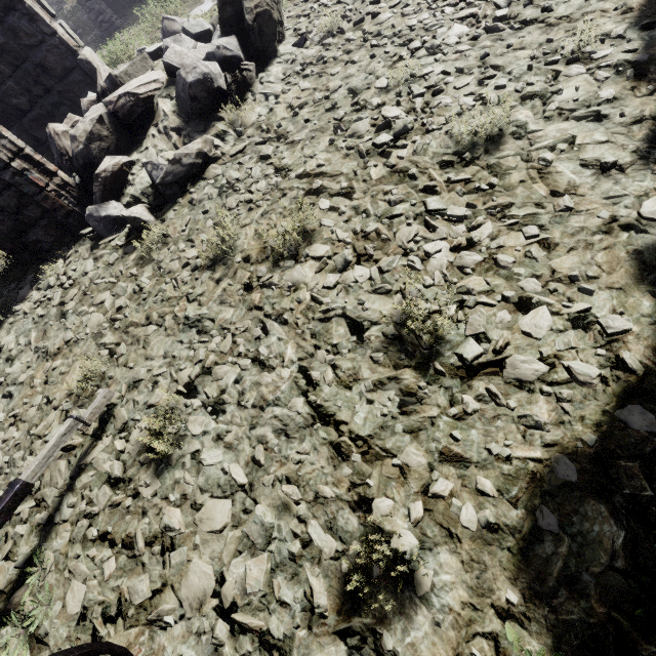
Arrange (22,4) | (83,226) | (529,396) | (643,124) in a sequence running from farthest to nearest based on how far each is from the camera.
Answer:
(22,4) > (83,226) > (643,124) > (529,396)

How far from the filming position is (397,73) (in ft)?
10.7

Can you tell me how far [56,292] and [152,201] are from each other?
151cm

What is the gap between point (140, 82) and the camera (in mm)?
4059

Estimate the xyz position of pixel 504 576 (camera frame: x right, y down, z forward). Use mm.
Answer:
(753, 1058, 1396)

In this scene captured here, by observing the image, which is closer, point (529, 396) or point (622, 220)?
point (529, 396)

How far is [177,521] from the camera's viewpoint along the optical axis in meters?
2.03

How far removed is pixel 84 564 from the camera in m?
2.16

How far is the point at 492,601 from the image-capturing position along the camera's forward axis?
138 centimetres

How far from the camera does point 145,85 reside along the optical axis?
4059 millimetres

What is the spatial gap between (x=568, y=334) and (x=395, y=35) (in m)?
3.94

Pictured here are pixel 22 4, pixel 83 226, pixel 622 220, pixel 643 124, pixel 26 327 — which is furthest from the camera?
pixel 22 4

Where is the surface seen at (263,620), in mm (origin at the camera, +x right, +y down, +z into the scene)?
(-322, 1472, 1650)

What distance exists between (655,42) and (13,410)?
20.1 ft

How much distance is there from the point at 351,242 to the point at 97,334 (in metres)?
2.61

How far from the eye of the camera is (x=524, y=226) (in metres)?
2.07

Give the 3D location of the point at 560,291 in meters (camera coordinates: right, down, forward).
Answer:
(1.29, -0.20, 1.82)

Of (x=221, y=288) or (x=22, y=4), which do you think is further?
(x=22, y=4)

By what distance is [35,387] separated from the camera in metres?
3.18

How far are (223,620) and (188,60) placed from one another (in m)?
5.60

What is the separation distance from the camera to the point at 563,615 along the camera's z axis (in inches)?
50.6

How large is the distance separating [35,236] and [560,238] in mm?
5665
